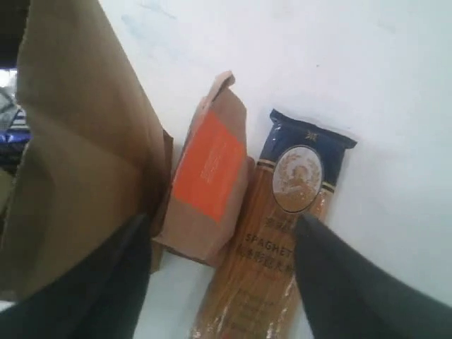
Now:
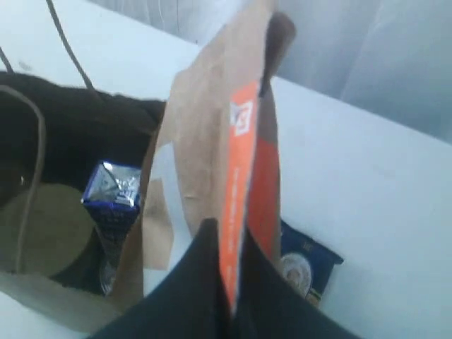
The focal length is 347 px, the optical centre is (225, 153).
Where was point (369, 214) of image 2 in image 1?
[380, 84]
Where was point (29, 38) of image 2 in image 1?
out of view
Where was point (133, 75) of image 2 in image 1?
out of view
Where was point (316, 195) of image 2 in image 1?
[315, 73]
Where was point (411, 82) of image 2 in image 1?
out of view
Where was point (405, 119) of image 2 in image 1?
out of view
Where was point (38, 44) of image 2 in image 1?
out of view
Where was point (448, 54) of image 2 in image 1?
out of view
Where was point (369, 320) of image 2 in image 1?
[393, 204]
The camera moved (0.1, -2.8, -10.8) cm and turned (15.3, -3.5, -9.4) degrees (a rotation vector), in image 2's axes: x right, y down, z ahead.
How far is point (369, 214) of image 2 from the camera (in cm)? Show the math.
Match in image 1: (380, 84)
Lens distortion: small
Corrected for the turn = (380, 84) rotated by (-15.3, 3.5, 9.4) degrees = (407, 205)
Parallax in x = 407 - 369 = 38 px
Pixels from centre = 407 - 225 = 182 px
Depth = (focal length * move right - pixels from centre * move ahead) / parallax = (347 * 0.1 - 182 * (-10.8)) / 38 = (34.7 - (-1965.6)) / 38 = 2000.3 / 38 = 52.6 cm
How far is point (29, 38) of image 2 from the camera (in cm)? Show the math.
Match in image 1: out of view, so can't triangulate
Depth by eye ≈ 72.8 cm
